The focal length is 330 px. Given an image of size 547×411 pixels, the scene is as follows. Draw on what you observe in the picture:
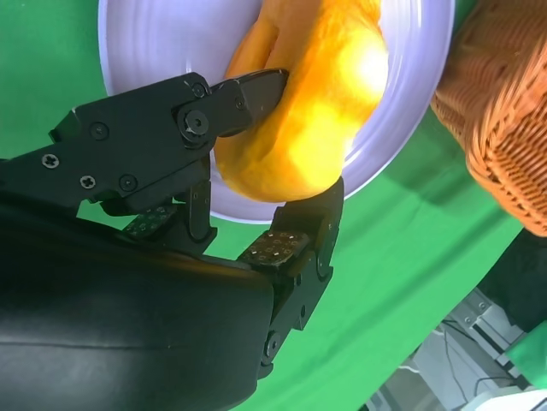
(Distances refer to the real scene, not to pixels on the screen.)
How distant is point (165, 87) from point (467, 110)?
0.18m

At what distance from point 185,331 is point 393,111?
206mm

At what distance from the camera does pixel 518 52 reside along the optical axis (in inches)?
6.82

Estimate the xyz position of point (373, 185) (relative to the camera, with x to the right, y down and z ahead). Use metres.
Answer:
(0.077, -0.015, 0.265)

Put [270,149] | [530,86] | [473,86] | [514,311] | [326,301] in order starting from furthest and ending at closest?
1. [514,311]
2. [326,301]
3. [473,86]
4. [530,86]
5. [270,149]

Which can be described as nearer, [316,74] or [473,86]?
[316,74]

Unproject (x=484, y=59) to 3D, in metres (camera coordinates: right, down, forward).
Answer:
(0.123, -0.086, 0.195)

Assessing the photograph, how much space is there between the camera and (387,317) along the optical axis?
37.9 centimetres

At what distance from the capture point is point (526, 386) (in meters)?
0.60

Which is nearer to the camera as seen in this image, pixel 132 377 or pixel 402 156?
pixel 132 377

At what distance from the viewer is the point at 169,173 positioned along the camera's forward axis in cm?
7.8

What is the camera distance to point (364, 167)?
23.8 centimetres

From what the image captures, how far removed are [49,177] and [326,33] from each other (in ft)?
0.31

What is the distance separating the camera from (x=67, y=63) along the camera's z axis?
15.3 centimetres

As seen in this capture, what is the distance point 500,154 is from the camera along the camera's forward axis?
0.580 ft

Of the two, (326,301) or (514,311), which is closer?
(326,301)

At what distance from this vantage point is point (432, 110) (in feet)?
0.79

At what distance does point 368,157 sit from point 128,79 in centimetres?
16.0

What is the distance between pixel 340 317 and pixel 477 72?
9.83 inches

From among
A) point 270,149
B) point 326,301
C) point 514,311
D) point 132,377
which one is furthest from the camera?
point 514,311

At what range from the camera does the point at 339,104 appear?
4.90 inches

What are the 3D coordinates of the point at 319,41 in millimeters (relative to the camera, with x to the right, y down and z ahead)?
(15, -57, 116)

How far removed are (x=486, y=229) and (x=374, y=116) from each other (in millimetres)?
233
